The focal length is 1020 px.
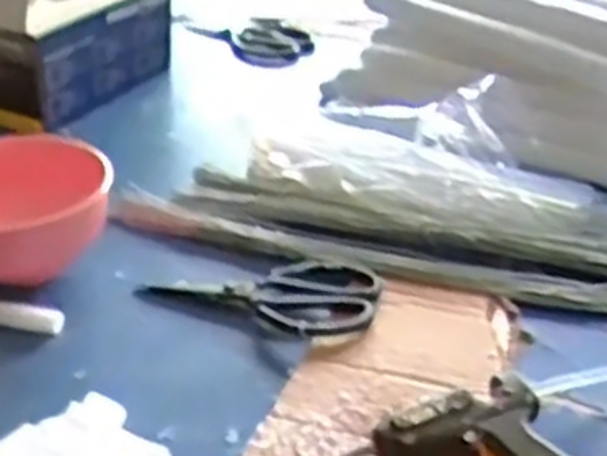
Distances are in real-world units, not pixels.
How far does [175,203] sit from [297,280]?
0.501 ft

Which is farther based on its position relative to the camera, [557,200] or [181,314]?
[557,200]

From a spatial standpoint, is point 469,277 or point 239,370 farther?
point 469,277

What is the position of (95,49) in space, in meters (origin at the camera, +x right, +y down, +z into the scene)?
(-0.216, -0.185, 1.074)

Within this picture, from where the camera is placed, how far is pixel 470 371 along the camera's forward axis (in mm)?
698

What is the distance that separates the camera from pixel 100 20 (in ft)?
3.52

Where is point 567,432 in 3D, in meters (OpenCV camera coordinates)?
(0.167, 0.130, 0.644)

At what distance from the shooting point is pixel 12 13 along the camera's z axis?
983 millimetres

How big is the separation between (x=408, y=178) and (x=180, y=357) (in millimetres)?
264

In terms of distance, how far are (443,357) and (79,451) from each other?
250 mm

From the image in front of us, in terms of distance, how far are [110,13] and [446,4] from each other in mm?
350

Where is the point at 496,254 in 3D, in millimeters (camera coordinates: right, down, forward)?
(154, 21, 808)

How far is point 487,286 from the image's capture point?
0.78 meters

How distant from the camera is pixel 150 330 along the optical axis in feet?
2.50

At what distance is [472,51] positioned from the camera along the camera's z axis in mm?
994

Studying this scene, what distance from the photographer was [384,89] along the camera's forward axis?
1046 millimetres

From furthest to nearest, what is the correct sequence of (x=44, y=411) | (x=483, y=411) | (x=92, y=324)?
(x=92, y=324), (x=44, y=411), (x=483, y=411)

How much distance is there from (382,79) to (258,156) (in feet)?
0.65

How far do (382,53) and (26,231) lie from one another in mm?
451

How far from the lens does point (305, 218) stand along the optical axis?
2.834 ft

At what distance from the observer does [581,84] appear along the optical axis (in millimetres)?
911

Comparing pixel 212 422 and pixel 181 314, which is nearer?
pixel 212 422

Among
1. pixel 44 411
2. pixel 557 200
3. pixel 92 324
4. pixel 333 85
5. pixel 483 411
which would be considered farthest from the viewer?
pixel 333 85
